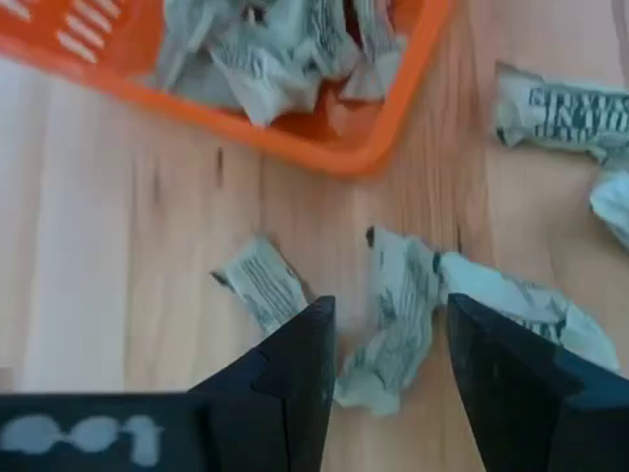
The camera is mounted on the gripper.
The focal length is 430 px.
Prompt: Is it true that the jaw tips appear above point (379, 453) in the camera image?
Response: Yes.

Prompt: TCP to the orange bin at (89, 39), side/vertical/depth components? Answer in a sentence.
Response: To bring the fingertips to the orange bin, the gripper must move 11.4 centimeters to the left, 7.3 centimeters up and 8.3 centimeters forward.

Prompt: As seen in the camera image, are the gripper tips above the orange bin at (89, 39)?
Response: No.

